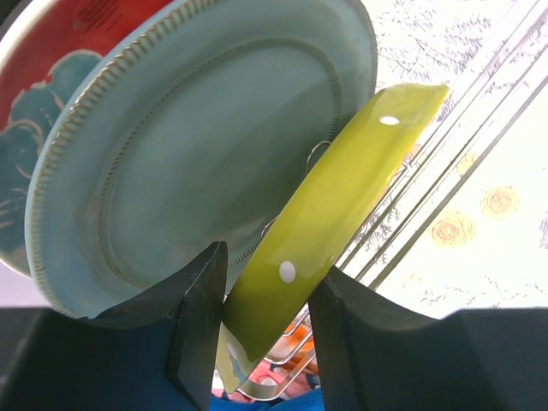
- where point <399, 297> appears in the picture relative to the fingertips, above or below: below
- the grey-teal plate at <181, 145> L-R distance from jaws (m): 0.038 left
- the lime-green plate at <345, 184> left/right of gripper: right
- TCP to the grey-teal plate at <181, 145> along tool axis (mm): 38
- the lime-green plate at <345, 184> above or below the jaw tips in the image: above
